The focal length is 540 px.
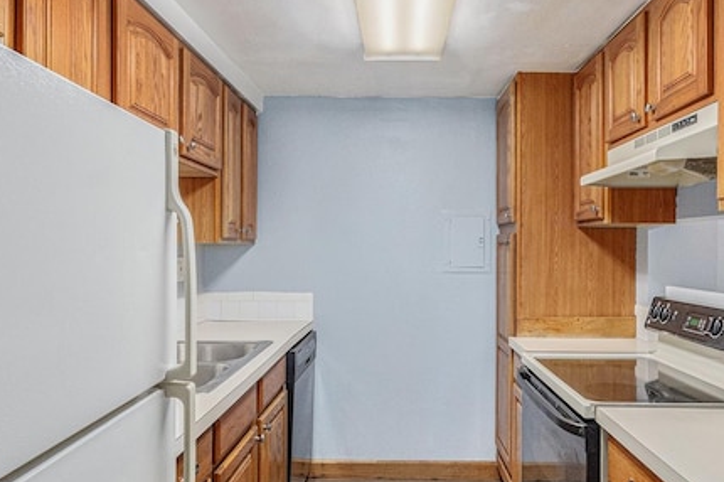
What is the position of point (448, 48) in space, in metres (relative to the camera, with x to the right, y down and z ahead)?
(0.38, -0.83, 2.31)

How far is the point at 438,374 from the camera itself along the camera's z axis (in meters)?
3.13

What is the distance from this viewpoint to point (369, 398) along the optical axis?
316cm

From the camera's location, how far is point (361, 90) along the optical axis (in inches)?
119

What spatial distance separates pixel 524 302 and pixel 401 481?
4.18ft

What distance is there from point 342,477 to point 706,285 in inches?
85.0

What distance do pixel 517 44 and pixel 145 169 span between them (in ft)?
6.12

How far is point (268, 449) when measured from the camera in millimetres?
2146

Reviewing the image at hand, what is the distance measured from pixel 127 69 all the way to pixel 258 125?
1558 millimetres

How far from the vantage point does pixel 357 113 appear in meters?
3.18

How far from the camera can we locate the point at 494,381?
10.1 feet

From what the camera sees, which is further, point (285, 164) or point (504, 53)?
point (285, 164)

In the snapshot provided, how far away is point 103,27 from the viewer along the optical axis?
1551mm

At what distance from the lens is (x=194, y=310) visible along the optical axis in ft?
3.23

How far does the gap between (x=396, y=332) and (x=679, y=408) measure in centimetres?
190

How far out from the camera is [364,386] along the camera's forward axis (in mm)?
3167

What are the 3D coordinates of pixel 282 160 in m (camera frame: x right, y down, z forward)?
(-0.45, -0.46, 3.21)

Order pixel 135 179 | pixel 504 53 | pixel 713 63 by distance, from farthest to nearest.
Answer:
pixel 504 53
pixel 713 63
pixel 135 179

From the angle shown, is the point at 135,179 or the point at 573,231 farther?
the point at 573,231

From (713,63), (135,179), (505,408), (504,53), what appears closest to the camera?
(135,179)

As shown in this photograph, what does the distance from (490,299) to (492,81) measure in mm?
1208

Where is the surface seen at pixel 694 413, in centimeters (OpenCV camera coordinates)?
(84, 43, 130)

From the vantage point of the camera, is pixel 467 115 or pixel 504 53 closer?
pixel 504 53
